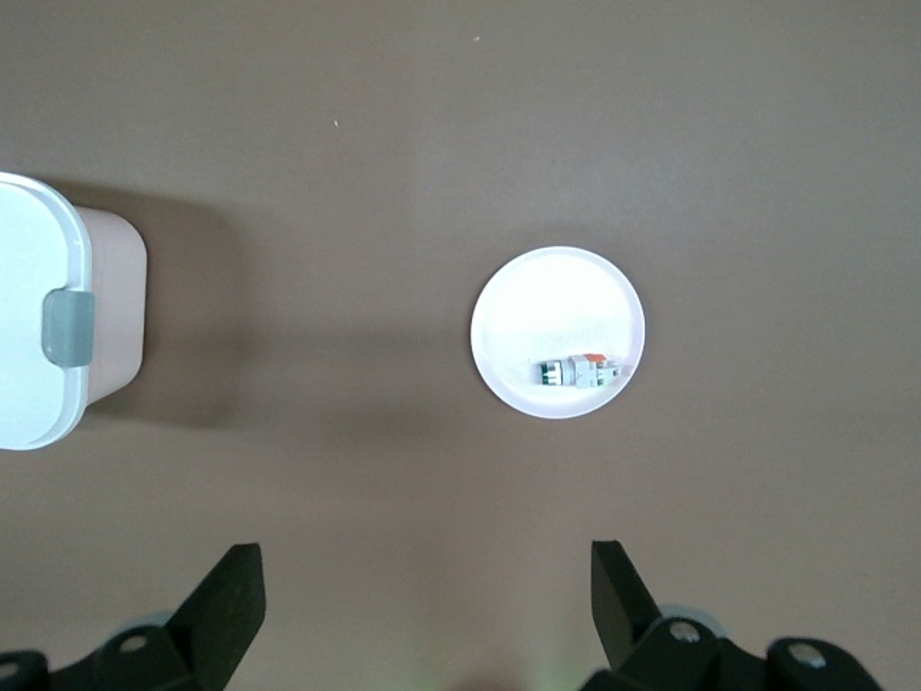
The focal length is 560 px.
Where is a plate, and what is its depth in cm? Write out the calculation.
Position in the image: (557, 303)
Edge pixels: (471, 332), (643, 332)
Apparent size = 643 - 471 = 172 px
Actual size: about 18.5 cm
Depth = focal length * actual size / apparent size = 560 * 18.5 / 172 = 60.2 cm
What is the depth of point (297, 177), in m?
0.589
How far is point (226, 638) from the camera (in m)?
0.126
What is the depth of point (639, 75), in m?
0.563
